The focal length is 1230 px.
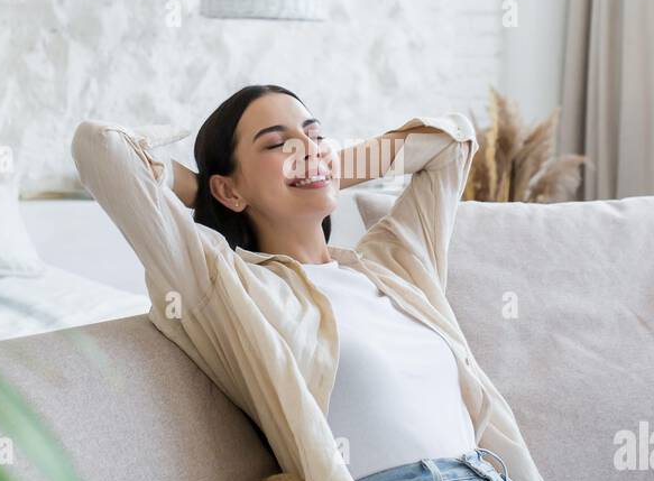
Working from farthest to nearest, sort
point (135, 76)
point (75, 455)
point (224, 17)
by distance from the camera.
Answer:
point (135, 76)
point (224, 17)
point (75, 455)

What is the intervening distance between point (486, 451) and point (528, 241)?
43 cm

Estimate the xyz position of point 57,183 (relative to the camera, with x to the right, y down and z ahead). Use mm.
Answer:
(-830, -177, 3813)

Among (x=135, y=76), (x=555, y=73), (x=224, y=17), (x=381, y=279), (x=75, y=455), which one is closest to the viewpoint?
(x=75, y=455)

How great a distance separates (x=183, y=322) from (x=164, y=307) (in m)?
0.03

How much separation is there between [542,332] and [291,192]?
1.46ft

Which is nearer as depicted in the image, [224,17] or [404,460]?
[404,460]

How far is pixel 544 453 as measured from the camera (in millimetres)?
1797

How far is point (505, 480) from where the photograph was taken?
5.31 feet

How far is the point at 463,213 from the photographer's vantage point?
1.99 m

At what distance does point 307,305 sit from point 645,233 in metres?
0.70

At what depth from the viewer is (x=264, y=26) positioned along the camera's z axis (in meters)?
4.14

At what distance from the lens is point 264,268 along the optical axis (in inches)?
66.1

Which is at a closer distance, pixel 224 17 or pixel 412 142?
pixel 412 142

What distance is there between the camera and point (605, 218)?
6.68 feet

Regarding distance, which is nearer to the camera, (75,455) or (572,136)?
(75,455)

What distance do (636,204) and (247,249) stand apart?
2.28 ft

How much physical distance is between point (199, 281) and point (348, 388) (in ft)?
0.76

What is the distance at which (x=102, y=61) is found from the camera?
12.7 feet

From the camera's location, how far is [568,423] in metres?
1.82

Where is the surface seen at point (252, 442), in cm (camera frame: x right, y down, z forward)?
(-9, 26, 158)

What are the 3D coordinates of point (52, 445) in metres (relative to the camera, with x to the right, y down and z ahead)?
(-0.14, 0.10, 0.63)

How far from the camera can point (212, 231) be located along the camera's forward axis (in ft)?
5.48
